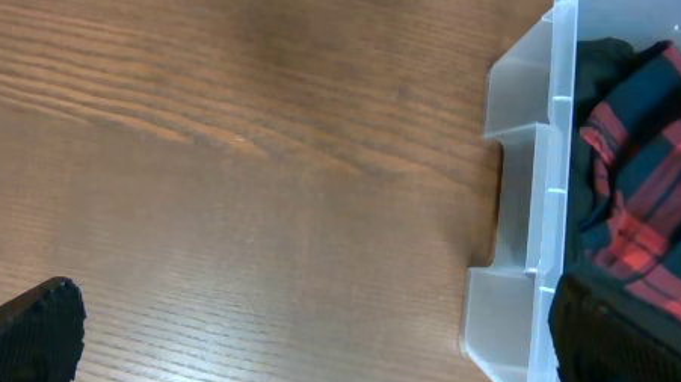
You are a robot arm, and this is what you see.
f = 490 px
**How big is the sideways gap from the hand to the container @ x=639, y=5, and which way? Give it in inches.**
7.9 to the right

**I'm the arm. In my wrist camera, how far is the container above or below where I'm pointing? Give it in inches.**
0.4 up

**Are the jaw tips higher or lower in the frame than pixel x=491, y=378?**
higher

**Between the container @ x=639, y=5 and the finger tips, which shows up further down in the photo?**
the finger tips

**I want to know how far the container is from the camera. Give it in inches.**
11.5

